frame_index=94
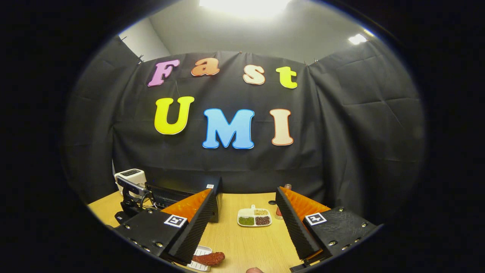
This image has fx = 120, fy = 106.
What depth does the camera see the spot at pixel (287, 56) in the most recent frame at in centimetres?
~104.1 centimetres

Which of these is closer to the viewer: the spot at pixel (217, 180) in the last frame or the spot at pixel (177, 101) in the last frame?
the spot at pixel (217, 180) in the last frame

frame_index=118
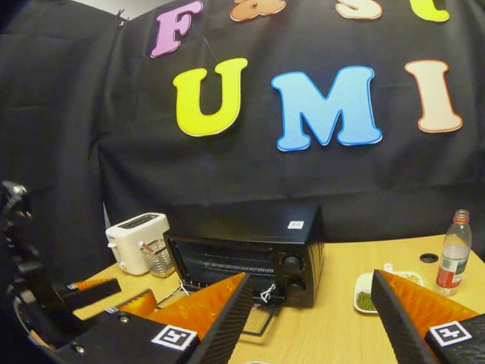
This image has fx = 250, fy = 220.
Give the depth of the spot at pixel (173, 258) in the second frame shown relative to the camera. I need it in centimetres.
~49.4 centimetres

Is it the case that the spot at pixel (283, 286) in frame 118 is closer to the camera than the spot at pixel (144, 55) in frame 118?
yes

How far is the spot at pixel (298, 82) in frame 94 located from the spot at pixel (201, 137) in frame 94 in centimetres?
~95.2 centimetres

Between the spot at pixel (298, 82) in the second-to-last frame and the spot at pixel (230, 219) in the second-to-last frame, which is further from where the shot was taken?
the spot at pixel (298, 82) in the second-to-last frame

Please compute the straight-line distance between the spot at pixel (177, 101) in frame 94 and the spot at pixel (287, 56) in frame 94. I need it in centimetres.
~131.4 centimetres

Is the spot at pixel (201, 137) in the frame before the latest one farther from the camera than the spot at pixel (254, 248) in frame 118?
yes

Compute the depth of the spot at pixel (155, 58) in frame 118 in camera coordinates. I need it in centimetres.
~92.2 centimetres

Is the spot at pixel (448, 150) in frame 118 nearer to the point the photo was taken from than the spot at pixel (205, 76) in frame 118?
yes

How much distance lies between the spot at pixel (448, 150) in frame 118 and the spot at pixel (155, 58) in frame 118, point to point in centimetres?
~124.2 centimetres

